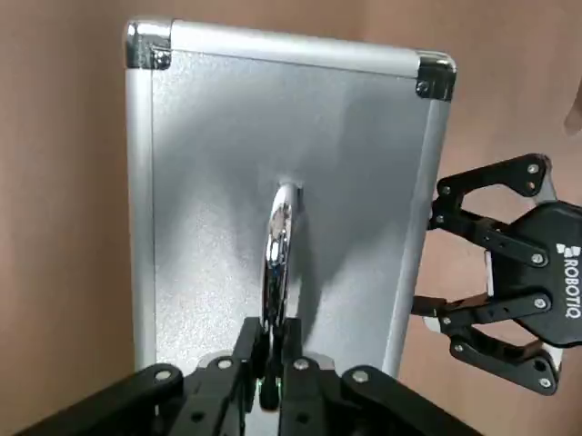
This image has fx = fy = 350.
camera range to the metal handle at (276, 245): 13.3 cm
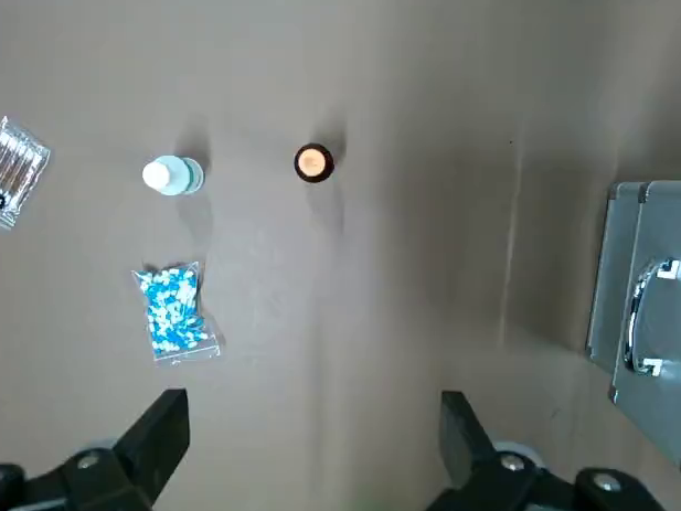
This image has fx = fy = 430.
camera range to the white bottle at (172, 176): 47.0 cm
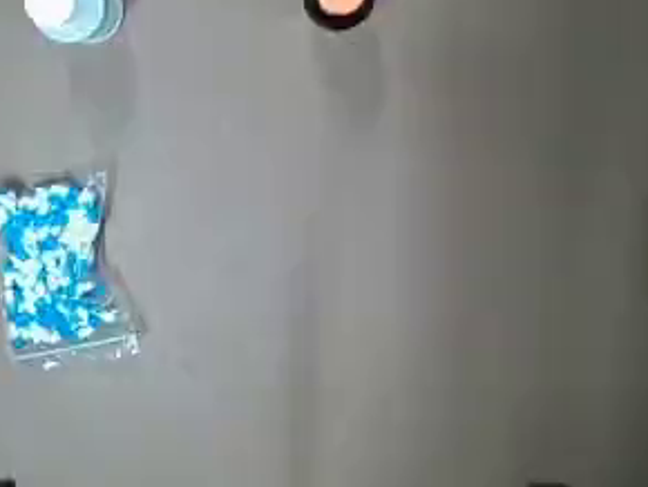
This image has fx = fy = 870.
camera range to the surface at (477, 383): 64.9 cm
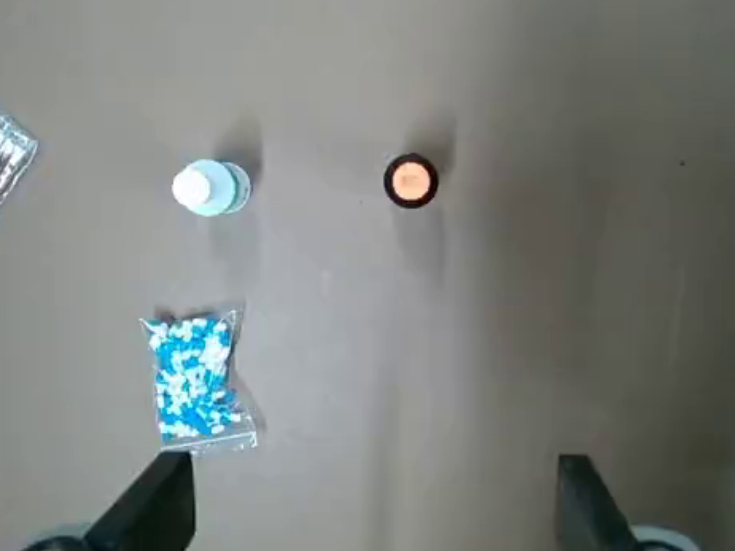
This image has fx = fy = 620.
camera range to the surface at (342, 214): 57.4 cm
